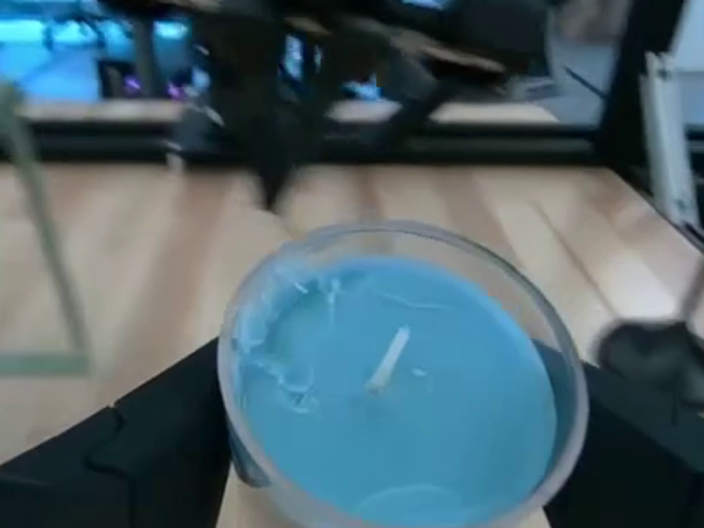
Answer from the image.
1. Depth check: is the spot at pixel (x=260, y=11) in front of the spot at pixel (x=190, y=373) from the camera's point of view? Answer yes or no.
no
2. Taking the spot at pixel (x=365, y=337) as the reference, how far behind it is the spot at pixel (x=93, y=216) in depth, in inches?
14.6
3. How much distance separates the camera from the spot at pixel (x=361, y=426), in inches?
3.2
